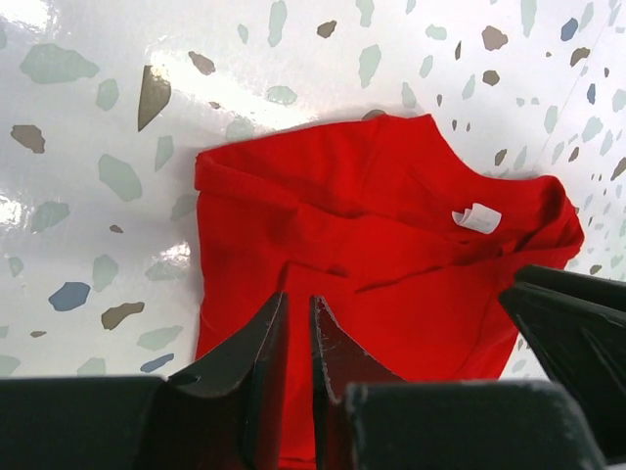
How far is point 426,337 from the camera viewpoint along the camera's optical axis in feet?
0.862

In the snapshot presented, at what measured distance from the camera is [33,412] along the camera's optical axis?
0.032 meters

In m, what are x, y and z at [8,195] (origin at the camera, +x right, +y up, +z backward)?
(-0.114, 0.016, -0.138)

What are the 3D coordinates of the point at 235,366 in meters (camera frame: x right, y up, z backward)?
(-0.018, -0.027, -0.080)

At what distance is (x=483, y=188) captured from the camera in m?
0.241

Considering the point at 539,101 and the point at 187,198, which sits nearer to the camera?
the point at 187,198

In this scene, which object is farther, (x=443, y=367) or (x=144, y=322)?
(x=443, y=367)

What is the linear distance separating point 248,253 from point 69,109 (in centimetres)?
8.8

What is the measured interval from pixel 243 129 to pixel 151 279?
7.9 centimetres

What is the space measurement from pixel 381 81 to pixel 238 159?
0.083 metres

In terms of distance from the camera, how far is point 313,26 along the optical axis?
0.544ft

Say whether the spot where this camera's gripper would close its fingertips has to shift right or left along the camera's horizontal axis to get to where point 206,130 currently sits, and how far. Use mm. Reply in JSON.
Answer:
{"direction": "left", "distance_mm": 40}

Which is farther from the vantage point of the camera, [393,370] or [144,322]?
[393,370]

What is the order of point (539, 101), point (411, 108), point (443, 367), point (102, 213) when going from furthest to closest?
point (443, 367)
point (539, 101)
point (411, 108)
point (102, 213)

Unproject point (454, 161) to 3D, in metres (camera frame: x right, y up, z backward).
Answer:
(0.079, 0.045, -0.223)

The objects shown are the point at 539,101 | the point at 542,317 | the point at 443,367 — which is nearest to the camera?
the point at 542,317

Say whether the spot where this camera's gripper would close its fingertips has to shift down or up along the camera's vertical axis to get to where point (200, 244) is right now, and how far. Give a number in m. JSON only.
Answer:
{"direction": "up", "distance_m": 0.022}

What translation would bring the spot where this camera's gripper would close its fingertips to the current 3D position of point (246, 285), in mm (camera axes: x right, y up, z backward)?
(-27, 2, -35)

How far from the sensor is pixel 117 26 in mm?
135

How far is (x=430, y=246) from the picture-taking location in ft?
0.765

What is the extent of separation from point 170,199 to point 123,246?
1.11 inches

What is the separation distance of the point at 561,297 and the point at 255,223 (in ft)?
0.472

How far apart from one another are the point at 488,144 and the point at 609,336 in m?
0.129

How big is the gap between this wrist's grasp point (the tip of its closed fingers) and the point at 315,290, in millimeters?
52

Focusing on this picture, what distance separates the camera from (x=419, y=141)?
0.660 ft

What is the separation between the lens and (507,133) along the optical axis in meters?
0.244

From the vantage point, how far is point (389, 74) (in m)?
0.191
